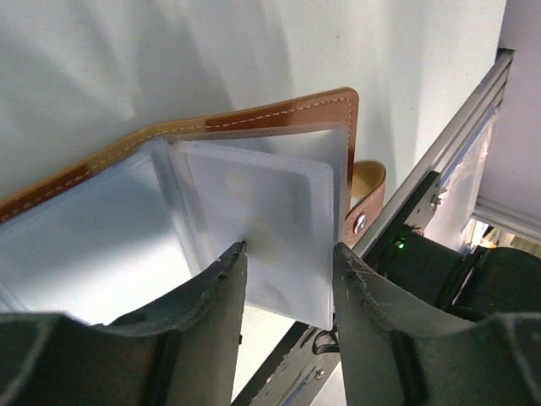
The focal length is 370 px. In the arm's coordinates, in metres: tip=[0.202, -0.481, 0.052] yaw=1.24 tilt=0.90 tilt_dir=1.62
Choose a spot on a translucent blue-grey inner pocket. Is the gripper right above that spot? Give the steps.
Translucent blue-grey inner pocket: pixel (270, 204)
Where the gripper would land: (288, 250)
Offset right in the image ≈ -0.008 m
Offset up in the image ≈ 0.026 m
Image right, in the arm's axes = (cos(yaw), sin(yaw)) = (cos(1.24), sin(1.24)) = (0.325, 0.946)
Image up, in the arm's axes = (-sin(yaw), cos(yaw)) = (-0.946, 0.325)
Move = offset right · image right + offset up · image up = -0.008 · (0.325, 0.946) + 0.026 · (-0.946, 0.325) = (-0.027, 0.001) m
Target = tip + move = (0.202, -0.481) + (-0.027, 0.001) = (0.175, -0.480) m
Distance to move = √((-0.027)² + 0.001²) = 0.027 m
Lined up (within 0.02 m)? 0.027 ≥ 0.02, so no
